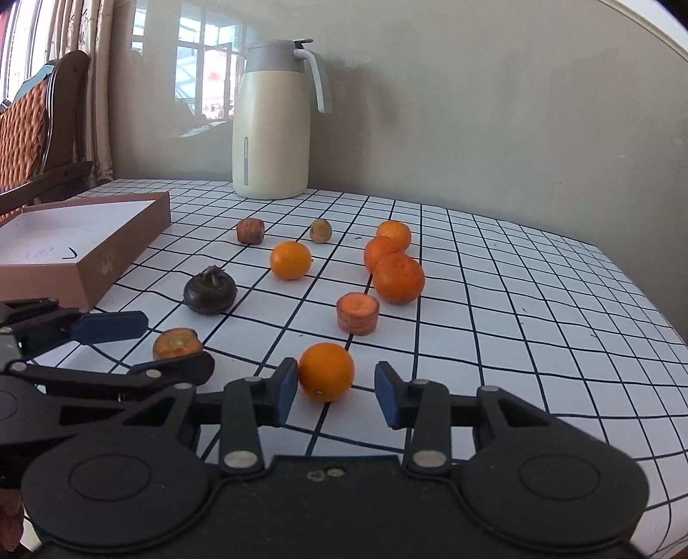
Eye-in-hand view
The camera sees the round orange fruit seen at 397,276 at a depth of 0.249 m.
The true width of the round orange fruit seen at 397,276 is 0.043 m.
The actual distance between the round orange fruit seen at 397,276 and the cream thermos jug seen at 271,136 is close to 0.336 m.
